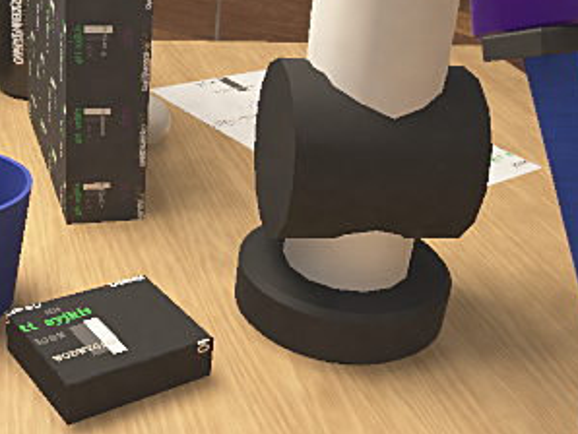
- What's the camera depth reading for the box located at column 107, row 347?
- around 46.0 cm
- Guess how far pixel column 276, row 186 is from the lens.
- around 50.1 cm
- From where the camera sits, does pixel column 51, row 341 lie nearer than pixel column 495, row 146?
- yes
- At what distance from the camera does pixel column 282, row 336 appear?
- around 51.5 cm
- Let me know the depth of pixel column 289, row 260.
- around 53.7 cm
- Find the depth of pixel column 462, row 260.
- around 64.2 cm
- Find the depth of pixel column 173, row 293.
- around 56.0 cm
